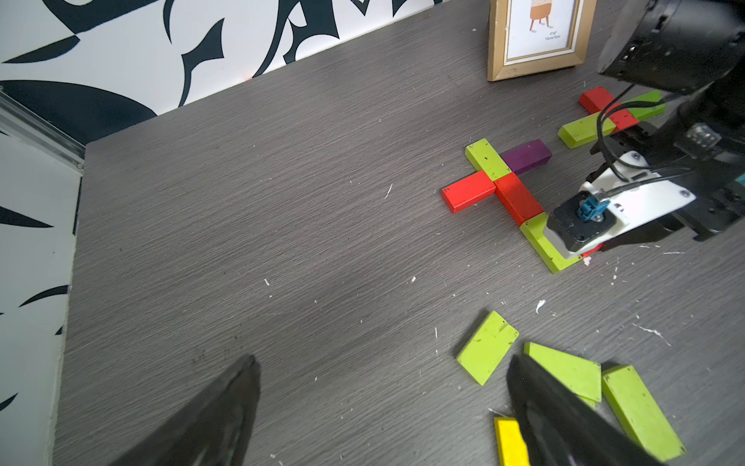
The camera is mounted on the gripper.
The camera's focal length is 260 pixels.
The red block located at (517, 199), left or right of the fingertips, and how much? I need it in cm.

Best guess: 16.3 cm right.

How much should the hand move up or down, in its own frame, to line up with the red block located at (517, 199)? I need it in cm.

Go 2.7 cm down.

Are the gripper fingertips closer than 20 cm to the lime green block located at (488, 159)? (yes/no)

No.

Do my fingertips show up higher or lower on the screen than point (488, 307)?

In the image, the fingertips appear lower than point (488, 307).

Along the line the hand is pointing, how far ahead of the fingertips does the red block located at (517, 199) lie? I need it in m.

0.224 m more.

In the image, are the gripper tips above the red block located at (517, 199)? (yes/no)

No.

